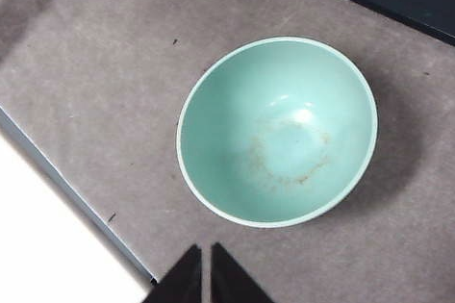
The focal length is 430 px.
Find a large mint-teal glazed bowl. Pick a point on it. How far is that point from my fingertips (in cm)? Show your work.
Where the fingertips would meet: at (207, 258), depth ≈ 12.3 cm
Large mint-teal glazed bowl: at (278, 126), depth ≈ 31.2 cm
Ahead = object depth − fingertip depth = 31.2 − 12.3 = 18.9 cm
Right of the fingertips ≈ 5.3 cm
Down from the fingertips ≈ -5.0 cm
Distance = √(ahead² + right² + down²) = √(18.9² + 5.3² + (-5.0)²) = 20.3 cm
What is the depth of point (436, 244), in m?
0.26
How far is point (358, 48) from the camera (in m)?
0.31
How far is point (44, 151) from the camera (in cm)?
39.3
